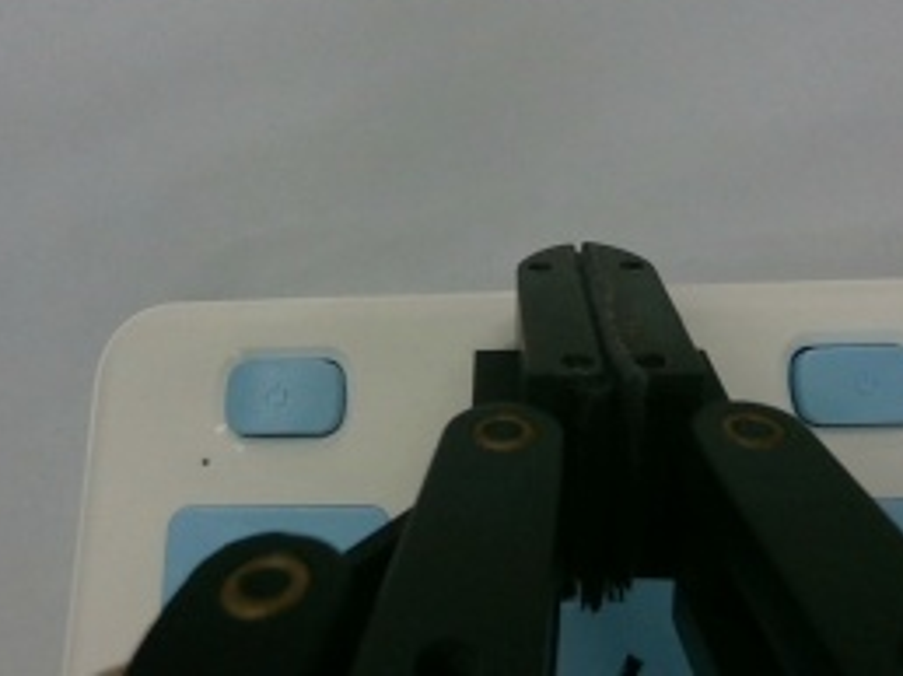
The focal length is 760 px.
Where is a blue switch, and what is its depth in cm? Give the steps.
Position in the image: (859, 387)
Opposite edges: (859, 345), (859, 425)
Apparent span = 425 − 345 = 80 px
Physical span ≈ 1.2 cm
Distance = focal length × physical span / apparent span = 760 × 1.2 / 80 = 11.4 cm
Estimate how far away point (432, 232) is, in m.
0.152
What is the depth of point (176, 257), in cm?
15.5
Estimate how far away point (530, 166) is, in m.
0.154
